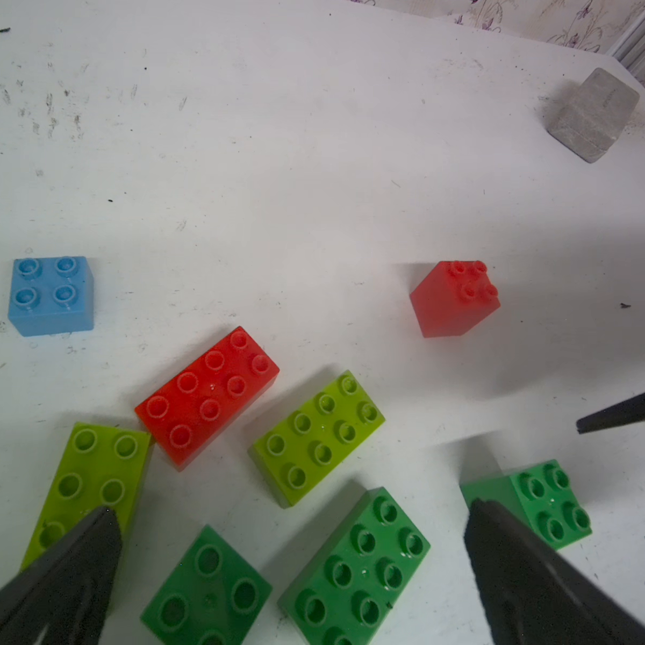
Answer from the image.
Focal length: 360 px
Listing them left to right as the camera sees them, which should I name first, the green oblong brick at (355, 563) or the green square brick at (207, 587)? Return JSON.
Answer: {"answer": "the green square brick"}
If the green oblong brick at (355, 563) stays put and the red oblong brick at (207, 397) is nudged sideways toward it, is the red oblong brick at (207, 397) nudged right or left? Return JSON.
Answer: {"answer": "right"}
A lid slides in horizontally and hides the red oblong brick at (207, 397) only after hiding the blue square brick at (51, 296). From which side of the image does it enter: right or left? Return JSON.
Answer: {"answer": "left"}
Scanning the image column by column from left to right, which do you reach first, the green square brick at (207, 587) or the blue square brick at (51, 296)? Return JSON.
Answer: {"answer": "the blue square brick"}
